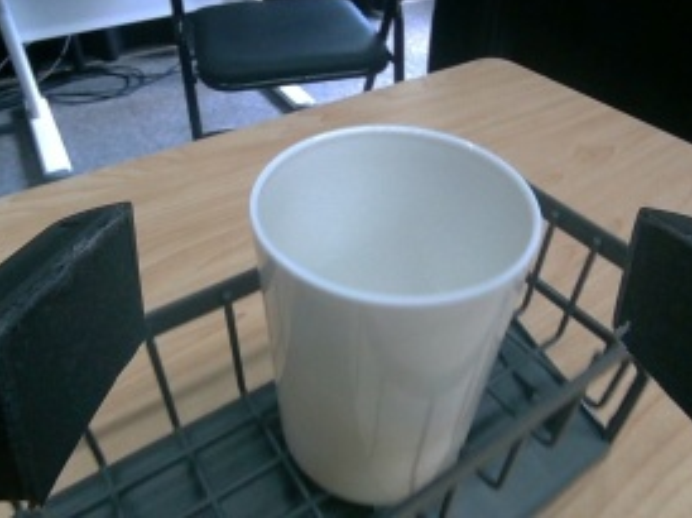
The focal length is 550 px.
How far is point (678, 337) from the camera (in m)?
0.082
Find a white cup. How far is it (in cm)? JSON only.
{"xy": [392, 301], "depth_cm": 11.1}
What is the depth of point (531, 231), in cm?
13.1
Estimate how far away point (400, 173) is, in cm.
17.1
